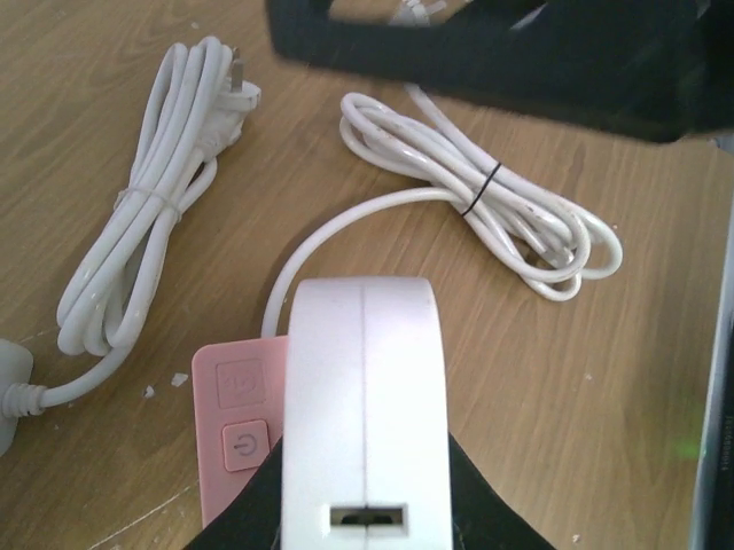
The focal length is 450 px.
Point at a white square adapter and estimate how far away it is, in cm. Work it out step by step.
Pixel: (365, 424)
Edge pixels: (284, 413), (445, 413)
Apparent size = 445 - 284 = 161 px
Physical size: about 2.4 cm
Distance = focal length * physical size / apparent size = 450 * 2.4 / 161 = 6.7 cm
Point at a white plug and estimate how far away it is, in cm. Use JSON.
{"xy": [21, 363], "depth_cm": 18.6}
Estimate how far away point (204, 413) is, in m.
0.123
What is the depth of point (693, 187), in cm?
33.7
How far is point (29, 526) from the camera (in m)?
0.176
